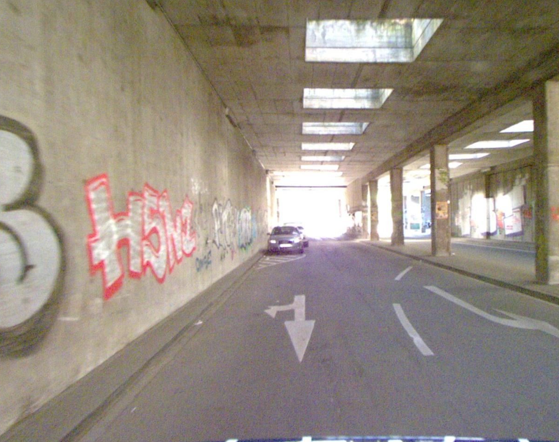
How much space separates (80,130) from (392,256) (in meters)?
15.4

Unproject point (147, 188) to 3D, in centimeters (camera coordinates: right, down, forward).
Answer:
(-186, -46, 620)

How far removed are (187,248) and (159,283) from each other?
1.72 metres

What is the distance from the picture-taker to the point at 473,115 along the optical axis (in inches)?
458

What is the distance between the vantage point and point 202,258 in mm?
9420

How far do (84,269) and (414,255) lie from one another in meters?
14.7

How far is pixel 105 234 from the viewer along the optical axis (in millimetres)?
4877

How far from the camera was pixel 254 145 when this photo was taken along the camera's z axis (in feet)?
60.9

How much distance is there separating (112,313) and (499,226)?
28.2 metres

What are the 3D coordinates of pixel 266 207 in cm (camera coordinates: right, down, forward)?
(-73, -89, 2751)

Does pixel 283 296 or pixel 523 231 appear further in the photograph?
pixel 523 231

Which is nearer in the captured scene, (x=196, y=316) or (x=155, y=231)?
(x=155, y=231)

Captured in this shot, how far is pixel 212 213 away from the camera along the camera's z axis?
10.6 metres

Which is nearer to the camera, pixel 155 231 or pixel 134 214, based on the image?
pixel 134 214

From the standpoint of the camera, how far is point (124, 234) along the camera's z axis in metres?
5.30

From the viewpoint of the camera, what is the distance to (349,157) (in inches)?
852

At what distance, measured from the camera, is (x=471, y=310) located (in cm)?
737

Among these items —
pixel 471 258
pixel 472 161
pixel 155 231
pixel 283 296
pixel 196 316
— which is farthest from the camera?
pixel 472 161

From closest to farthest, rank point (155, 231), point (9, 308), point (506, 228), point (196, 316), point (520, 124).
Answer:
1. point (9, 308)
2. point (155, 231)
3. point (196, 316)
4. point (520, 124)
5. point (506, 228)

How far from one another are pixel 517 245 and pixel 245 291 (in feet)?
62.6

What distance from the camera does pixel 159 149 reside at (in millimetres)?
6764

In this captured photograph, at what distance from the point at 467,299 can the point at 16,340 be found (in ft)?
25.1

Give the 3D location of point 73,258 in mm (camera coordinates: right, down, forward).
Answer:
(-1951, 360, 4190)
